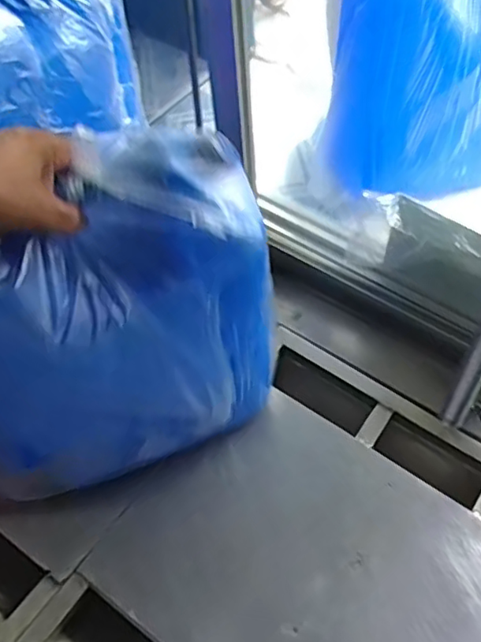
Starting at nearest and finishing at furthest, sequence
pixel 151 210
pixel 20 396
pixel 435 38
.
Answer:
pixel 151 210 < pixel 20 396 < pixel 435 38

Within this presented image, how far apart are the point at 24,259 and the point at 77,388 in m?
0.137

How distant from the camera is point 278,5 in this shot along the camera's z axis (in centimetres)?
186.1

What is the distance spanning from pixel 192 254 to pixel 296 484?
0.388 metres

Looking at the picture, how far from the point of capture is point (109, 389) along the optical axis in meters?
0.556

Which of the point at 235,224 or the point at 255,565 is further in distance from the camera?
the point at 255,565

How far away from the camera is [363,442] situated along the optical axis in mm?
763

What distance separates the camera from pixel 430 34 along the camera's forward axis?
0.732 metres

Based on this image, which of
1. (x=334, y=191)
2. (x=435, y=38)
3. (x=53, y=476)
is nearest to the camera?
(x=53, y=476)

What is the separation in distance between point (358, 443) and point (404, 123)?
0.447 metres

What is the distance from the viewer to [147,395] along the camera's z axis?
587 mm

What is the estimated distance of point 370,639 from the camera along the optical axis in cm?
64.2

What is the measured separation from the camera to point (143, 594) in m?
0.700

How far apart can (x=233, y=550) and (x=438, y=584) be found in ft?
0.796

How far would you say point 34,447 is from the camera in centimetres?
60.1

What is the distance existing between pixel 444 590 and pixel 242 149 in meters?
0.590

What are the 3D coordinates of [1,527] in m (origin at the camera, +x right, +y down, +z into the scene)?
(-0.297, 0.257, 0.769)

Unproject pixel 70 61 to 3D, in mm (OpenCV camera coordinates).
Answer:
(-196, -301, 697)

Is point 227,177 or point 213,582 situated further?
point 213,582

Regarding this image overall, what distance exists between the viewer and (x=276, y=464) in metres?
0.759

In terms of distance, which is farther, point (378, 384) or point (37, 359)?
point (378, 384)

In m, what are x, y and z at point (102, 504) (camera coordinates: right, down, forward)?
(-0.175, 0.233, 0.774)

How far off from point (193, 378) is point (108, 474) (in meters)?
0.199
